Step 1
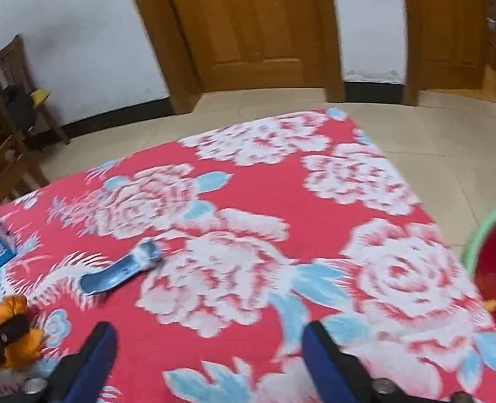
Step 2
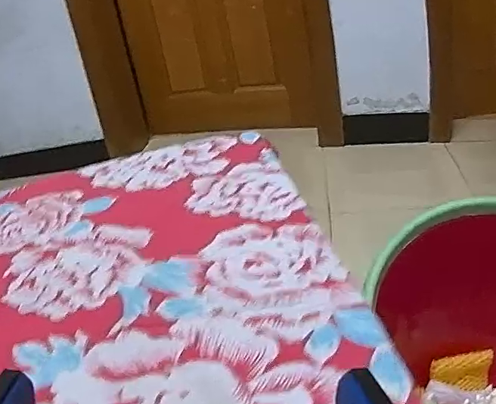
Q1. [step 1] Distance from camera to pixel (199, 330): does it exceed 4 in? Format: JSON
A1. {"answer": true}

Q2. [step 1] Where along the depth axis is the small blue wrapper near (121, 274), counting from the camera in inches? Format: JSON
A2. {"answer_in": 8.9}

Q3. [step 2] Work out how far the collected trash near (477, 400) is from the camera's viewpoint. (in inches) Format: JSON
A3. {"answer_in": 16.7}

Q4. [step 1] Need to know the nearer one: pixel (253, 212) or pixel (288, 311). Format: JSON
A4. {"answer": "pixel (288, 311)"}

